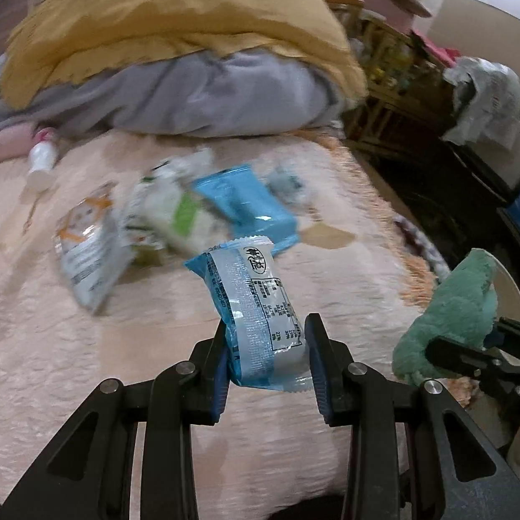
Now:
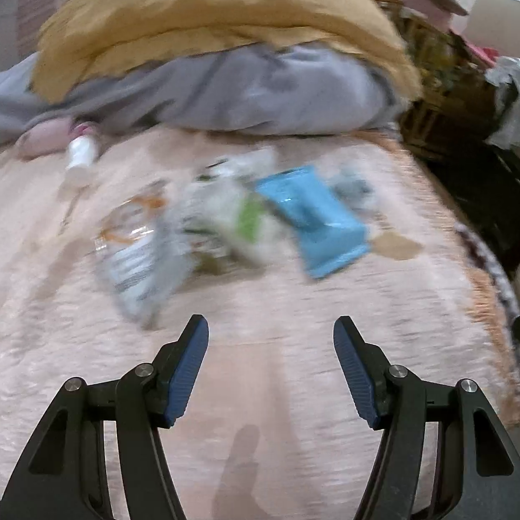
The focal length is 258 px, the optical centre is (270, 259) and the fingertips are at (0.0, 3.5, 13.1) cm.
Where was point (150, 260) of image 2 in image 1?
[98, 255]
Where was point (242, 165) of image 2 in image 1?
[183, 166]
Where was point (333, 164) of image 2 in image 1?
[271, 162]
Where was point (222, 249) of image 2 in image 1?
[161, 243]
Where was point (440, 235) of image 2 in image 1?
[375, 225]
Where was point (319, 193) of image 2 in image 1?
[253, 190]
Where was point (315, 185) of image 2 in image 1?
[250, 182]
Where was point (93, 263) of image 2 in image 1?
[52, 260]
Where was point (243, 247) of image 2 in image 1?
[180, 240]
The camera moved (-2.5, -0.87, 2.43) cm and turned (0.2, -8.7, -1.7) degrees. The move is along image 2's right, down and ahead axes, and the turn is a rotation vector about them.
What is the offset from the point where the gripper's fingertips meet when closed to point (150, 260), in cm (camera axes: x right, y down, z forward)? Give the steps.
Match in image 1: (98, 255)
Lens distortion: too large to triangulate
Estimated depth ~ 18.7 cm
Right of the camera ~ -9.4 cm
Down from the camera ~ 0.1 cm
Offset = (right, down, depth) - fingertips = (-9.4, 0.1, 18.7) - (0.0, 3.5, 13.1) = (-9.4, -3.4, 5.6) cm
If I closed now, would that point be between the fingertips? no
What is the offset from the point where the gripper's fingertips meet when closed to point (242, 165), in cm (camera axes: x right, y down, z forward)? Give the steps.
Match in image 1: (183, 166)
Lens distortion: too large to triangulate
Estimated depth ~ 25.0 cm
Right of the camera ~ -2.8 cm
Down from the camera ~ -9.6 cm
Offset = (right, down, depth) - fingertips = (-2.8, -9.6, 25.0) - (0.0, 3.5, 13.1) = (-2.8, -13.1, 11.9) cm
If I closed now, would that point be between the fingertips? no
